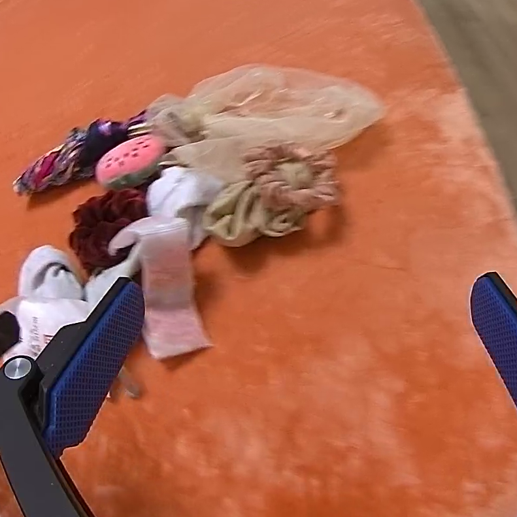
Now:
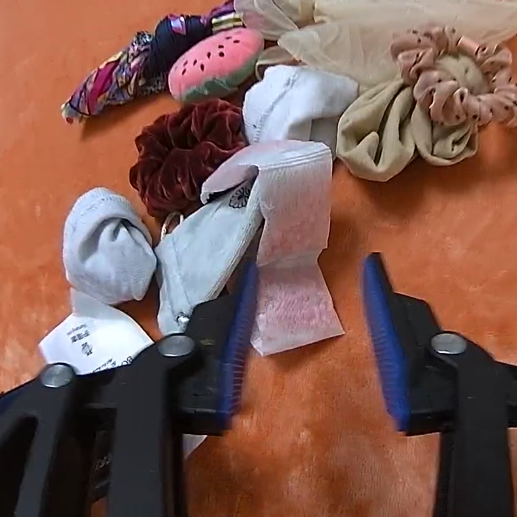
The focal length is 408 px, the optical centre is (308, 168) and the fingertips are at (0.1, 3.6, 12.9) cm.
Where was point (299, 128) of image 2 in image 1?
[183, 211]
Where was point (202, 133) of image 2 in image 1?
[120, 212]
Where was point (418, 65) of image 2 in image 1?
[258, 171]
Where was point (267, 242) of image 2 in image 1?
[148, 283]
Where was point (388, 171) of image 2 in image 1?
[237, 240]
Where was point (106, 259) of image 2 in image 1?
[50, 289]
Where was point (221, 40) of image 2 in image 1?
[135, 144]
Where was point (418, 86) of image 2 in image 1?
[257, 185]
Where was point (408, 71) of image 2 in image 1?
[252, 175]
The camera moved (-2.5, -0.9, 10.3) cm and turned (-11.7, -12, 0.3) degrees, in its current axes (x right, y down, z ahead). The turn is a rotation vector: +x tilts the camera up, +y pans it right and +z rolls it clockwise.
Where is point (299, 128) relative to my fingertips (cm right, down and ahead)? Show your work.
Match in image 1: (183, 211)
Lens distortion: too large to triangulate
Estimated depth ≈ 20.2 cm
Right of the camera = (x − centre x) × depth ÷ focal length = (299 − 308) × 20.2 ÷ 408 = -0.4 cm
Down from the camera = (y − centre y) × depth ÷ focal length = (128 − 168) × 20.2 ÷ 408 = -2.0 cm
Offset = (right, down, depth) − fingertips = (-0.4, -2.0, 20.2) − (0.1, 3.6, 12.9) = (-0.5, -5.6, 7.3) cm
Between the fingers? no
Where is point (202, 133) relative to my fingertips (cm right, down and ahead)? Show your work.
Match in image 1: (120, 212)
Lens distortion: too large to triangulate
Estimated depth ≈ 22.1 cm
Right of the camera ≈ -5.9 cm
Down from the camera ≈ -2.0 cm
Offset = (right, down, depth) − fingertips = (-5.9, -2.0, 22.1) − (0.1, 3.6, 12.9) = (-6.0, -5.6, 9.2) cm
Between the fingers? no
